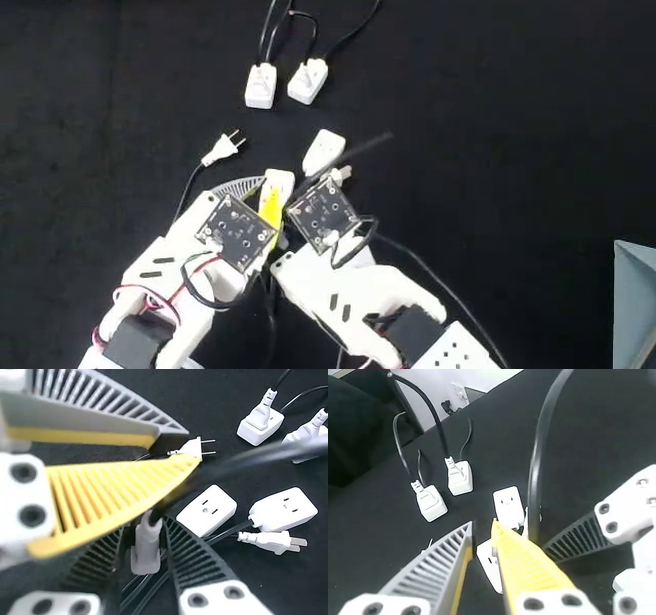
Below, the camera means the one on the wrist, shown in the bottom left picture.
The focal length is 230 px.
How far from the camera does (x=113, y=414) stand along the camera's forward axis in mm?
87

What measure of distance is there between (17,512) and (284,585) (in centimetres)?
19.9

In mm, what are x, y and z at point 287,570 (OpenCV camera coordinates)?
(104, 67, 191)

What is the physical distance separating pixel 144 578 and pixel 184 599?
12.6 cm

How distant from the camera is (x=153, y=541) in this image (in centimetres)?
10.9

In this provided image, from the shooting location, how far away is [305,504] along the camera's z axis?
0.657ft

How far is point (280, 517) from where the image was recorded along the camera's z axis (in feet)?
0.64

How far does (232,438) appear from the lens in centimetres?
27.1

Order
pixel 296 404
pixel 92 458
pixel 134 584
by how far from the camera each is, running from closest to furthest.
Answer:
pixel 134 584
pixel 92 458
pixel 296 404

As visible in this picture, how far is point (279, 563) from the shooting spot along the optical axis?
19.5 centimetres

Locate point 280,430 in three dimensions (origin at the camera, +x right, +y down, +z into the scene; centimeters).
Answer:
(14.0, -6.8, 27.4)

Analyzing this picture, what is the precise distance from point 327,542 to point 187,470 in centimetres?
18.0

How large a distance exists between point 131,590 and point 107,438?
134 millimetres

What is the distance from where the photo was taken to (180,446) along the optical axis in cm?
11.0

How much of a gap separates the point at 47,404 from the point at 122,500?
40mm

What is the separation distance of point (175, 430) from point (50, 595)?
0.245 feet

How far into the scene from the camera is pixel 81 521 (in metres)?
0.07

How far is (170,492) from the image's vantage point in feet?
0.27

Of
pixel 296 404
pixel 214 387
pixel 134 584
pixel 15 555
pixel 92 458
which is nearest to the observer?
pixel 15 555

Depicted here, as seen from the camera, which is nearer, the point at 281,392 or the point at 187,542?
the point at 187,542

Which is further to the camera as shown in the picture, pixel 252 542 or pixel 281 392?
pixel 281 392

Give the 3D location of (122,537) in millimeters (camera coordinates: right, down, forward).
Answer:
(-18, 23, 107)

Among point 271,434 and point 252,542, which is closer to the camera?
point 252,542
